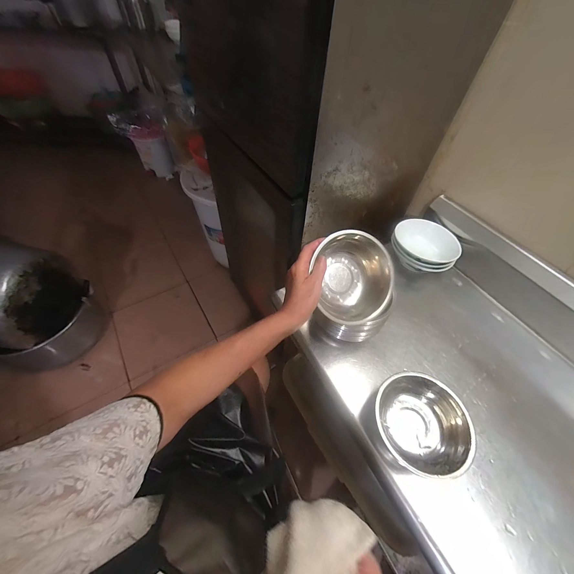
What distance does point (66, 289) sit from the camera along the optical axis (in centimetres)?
95.5

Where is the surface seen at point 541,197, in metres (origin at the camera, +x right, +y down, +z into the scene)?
(0.515, -0.180, 0.513)

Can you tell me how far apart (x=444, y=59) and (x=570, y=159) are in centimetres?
30.5

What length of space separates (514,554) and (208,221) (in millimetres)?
1357

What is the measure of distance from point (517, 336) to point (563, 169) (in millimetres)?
344

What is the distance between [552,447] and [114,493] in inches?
25.85

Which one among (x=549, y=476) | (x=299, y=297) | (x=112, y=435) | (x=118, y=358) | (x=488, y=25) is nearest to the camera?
(x=112, y=435)

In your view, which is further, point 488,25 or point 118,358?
point 118,358

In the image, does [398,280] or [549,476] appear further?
[398,280]

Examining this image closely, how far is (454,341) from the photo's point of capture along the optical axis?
1.813 ft

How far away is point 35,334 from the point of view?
0.927 meters

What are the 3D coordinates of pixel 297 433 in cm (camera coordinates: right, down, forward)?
(4.4, 60.0, 104.1)

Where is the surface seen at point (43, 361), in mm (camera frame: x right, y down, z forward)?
(-982, 302, 1024)

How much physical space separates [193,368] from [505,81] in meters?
0.762

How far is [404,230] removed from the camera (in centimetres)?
65.2

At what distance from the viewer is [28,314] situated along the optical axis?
880 millimetres

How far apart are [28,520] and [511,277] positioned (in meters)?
0.827

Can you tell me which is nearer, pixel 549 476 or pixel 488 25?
pixel 549 476

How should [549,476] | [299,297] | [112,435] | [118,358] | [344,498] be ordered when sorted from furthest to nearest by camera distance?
[118,358] → [344,498] → [549,476] → [299,297] → [112,435]

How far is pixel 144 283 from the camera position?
4.677ft

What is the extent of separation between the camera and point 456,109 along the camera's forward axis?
0.576 m

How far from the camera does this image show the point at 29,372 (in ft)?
3.437

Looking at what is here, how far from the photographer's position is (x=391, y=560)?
73.2 centimetres
